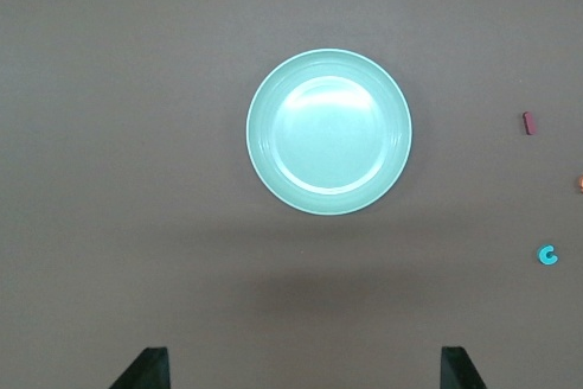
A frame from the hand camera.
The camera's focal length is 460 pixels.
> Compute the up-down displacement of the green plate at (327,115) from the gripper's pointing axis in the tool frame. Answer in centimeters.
up 10.9 centimeters
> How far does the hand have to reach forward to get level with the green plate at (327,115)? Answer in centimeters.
41.2 centimeters
